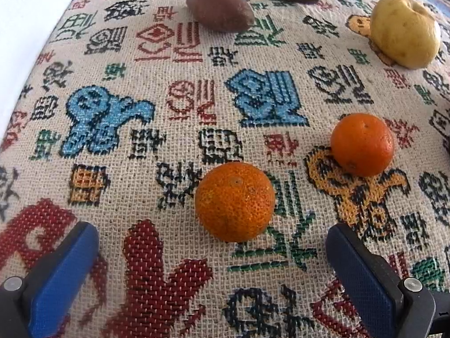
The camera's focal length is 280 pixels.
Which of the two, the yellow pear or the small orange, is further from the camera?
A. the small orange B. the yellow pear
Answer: B
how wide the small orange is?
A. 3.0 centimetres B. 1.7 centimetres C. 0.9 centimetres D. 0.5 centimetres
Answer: A
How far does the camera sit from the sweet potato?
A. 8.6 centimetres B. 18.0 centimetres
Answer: B
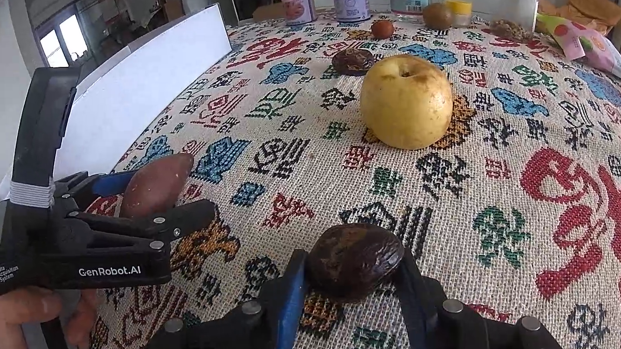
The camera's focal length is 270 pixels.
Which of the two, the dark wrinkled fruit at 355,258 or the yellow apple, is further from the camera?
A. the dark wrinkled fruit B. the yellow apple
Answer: B
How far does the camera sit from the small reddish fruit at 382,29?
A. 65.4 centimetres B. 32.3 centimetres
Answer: B
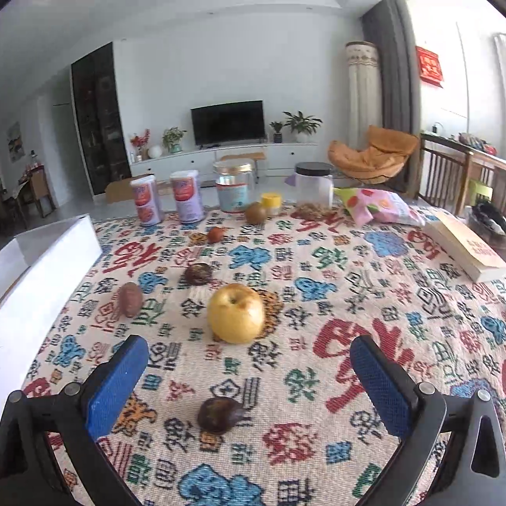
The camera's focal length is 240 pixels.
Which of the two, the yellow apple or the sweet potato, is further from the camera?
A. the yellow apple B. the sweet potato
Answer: B
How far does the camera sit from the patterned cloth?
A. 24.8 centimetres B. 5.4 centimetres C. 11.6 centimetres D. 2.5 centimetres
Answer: A
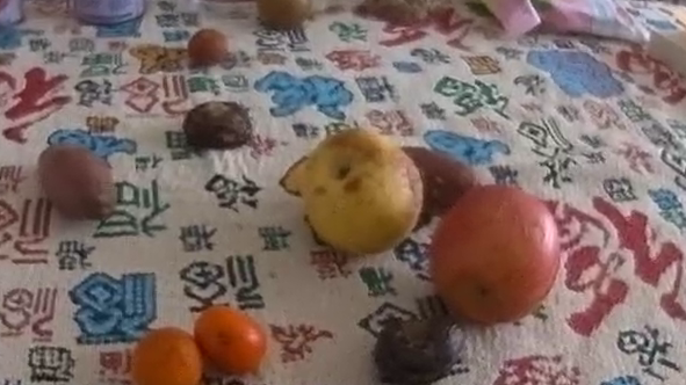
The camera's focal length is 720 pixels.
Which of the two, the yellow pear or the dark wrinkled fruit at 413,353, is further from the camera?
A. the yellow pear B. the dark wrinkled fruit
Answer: A
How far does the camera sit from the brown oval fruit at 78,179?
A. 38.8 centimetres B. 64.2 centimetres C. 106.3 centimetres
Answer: A
